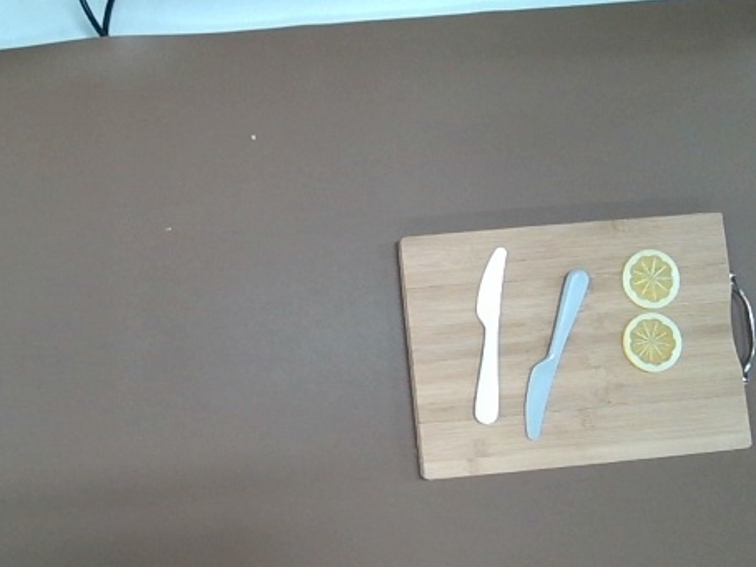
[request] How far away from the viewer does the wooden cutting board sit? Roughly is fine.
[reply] 63 cm
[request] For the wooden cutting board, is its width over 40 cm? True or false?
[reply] false
